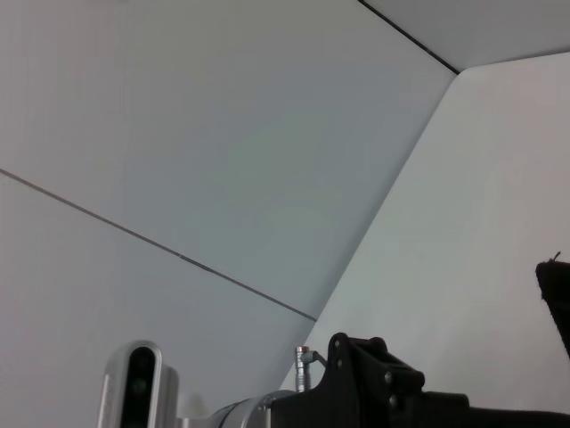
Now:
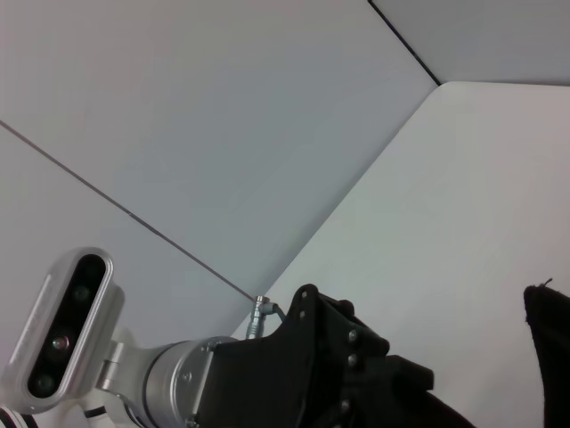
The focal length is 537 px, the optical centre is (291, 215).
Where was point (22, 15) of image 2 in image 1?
[50, 94]
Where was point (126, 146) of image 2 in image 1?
[165, 195]
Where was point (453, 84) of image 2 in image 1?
[471, 70]
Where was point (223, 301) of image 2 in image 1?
[284, 326]
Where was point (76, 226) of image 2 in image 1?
[133, 278]
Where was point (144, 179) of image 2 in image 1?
[188, 222]
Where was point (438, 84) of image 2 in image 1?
[457, 73]
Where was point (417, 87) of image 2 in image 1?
[435, 81]
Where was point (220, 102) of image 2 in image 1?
[245, 135]
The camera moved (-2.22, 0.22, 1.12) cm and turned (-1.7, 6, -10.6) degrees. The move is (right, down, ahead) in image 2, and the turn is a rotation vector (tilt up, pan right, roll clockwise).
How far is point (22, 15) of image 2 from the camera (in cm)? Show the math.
Same point in image 1: (50, 94)
Lens distortion: small
With the camera's turn undone = (50, 94) rotated by (1.7, -6, 10.6) degrees = (7, 20)
Shift in x = 7 - 22 = -15 px
Pixels from centre = 7 - 291 = -284 px
Depth = (focal length * move right - pixels from centre * move ahead) / shift = (537 * (-2.22) - (-284) * 1.12) / (-15) = (-1192.14 - (-318.08)) / (-15) = -874.06 / (-15) = 58.3 cm
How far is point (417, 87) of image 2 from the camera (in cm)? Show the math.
Same point in image 1: (435, 81)
Lens distortion: small
With the camera's turn undone = (435, 81) rotated by (1.7, -6, 10.6) degrees = (400, 91)
Shift in x = 400 - 417 = -17 px
Pixels from centre = 400 - 291 = 109 px
Depth = (focal length * move right - pixels from centre * move ahead) / shift = (537 * (-2.22) - 109 * 1.12) / (-17) = (-1192.14 - 122.08) / (-17) = -1314.22 / (-17) = 77.3 cm
